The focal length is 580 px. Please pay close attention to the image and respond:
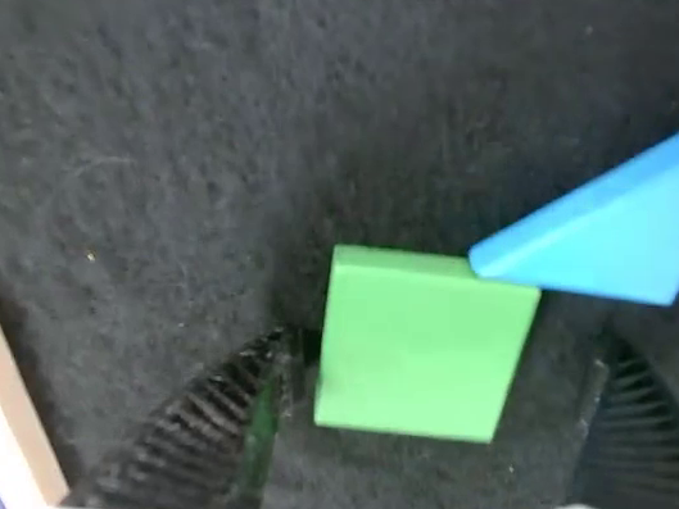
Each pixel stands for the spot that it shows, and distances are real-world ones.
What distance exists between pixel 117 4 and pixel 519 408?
105mm

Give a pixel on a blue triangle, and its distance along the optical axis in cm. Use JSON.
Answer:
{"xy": [629, 232], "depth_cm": 9.3}

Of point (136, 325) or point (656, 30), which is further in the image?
point (136, 325)

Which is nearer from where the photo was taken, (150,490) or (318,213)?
(150,490)

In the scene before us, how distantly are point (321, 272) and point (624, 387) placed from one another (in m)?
0.056

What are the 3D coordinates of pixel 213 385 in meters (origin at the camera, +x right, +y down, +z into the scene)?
(-0.022, 0.023, 0.103)

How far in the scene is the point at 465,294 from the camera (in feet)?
0.325

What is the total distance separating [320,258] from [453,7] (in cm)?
4.7

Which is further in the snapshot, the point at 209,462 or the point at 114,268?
the point at 114,268

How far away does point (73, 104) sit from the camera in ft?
0.320

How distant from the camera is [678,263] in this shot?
0.311 ft

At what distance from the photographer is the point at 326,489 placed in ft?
0.439

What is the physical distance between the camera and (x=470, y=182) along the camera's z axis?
0.326 feet

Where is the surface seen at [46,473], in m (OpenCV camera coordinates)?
(-0.066, 0.049, 0.130)

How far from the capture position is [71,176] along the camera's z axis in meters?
0.103

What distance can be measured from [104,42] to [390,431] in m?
0.093

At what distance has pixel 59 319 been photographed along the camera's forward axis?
0.382 ft

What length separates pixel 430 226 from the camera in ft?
0.338
